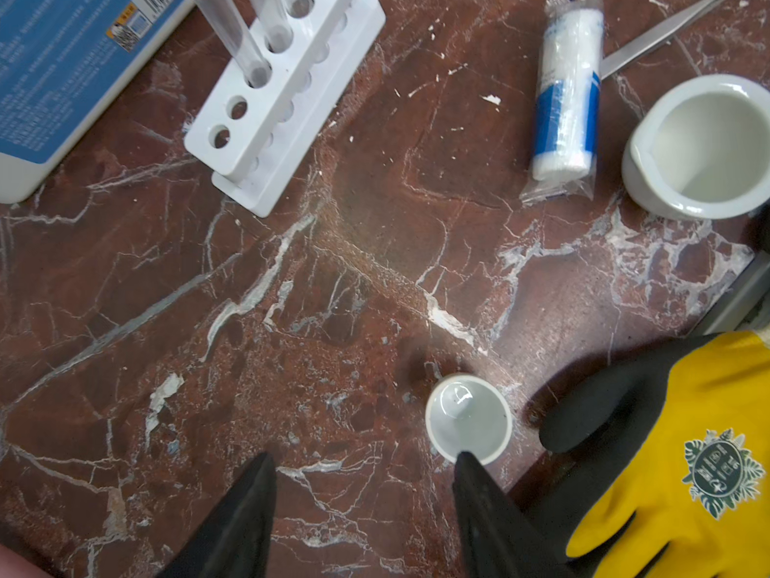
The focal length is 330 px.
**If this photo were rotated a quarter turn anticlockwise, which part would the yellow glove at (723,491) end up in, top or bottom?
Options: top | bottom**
top

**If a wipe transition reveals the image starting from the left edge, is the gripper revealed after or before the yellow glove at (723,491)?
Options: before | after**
before

